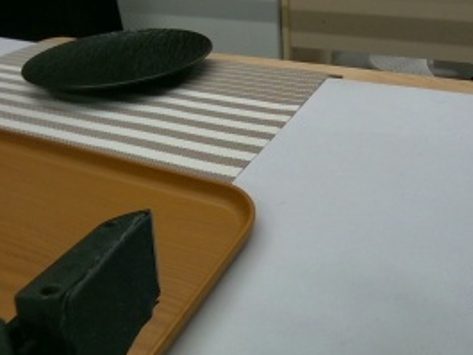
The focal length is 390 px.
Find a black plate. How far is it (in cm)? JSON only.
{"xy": [116, 59], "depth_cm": 46.8}
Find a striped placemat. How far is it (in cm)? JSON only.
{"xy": [195, 127], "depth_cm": 33.9}
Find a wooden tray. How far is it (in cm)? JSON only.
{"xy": [11, 191], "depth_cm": 26.4}
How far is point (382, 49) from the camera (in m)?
1.38
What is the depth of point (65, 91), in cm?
41.4
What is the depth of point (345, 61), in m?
1.66
